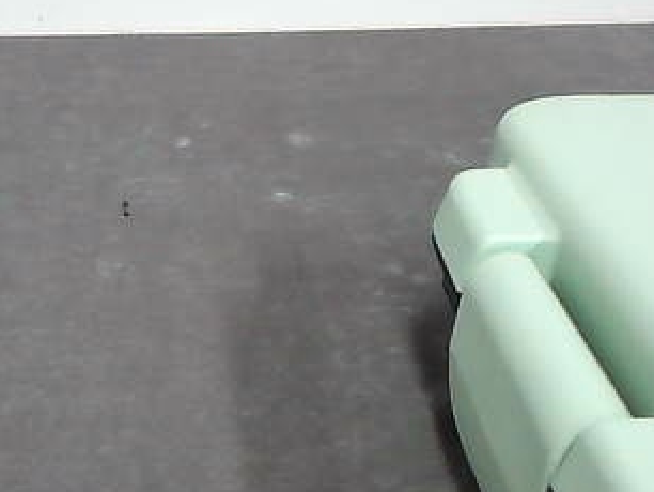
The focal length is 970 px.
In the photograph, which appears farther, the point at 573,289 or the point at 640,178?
the point at 640,178

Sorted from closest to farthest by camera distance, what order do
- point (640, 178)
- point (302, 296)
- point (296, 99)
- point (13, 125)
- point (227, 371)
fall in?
point (640, 178) < point (227, 371) < point (302, 296) < point (13, 125) < point (296, 99)

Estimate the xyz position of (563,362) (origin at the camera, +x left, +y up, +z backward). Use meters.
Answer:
(-0.056, -0.028, -0.237)

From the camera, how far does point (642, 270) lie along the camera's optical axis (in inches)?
9.81

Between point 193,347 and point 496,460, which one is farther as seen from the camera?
point 193,347

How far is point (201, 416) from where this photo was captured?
1.056 ft

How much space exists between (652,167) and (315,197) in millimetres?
201

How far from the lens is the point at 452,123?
565 mm

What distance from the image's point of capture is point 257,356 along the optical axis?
1.163ft

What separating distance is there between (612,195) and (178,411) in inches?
5.97

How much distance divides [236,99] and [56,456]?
0.326m

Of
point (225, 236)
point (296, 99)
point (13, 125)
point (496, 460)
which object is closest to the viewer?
point (496, 460)

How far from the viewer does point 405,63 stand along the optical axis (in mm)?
656

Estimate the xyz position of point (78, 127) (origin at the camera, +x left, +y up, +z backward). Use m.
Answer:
(0.139, 0.067, -0.538)

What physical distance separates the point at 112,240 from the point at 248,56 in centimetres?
26.9

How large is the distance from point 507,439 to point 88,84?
427 mm

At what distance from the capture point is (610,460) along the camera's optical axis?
0.660 feet

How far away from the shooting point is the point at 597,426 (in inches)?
8.31

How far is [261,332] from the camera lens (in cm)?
36.9

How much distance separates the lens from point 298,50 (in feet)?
2.210

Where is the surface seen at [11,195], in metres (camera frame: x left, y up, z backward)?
(0.152, 0.025, -0.460)

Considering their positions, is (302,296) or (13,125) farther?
(13,125)

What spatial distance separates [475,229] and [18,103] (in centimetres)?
36.6
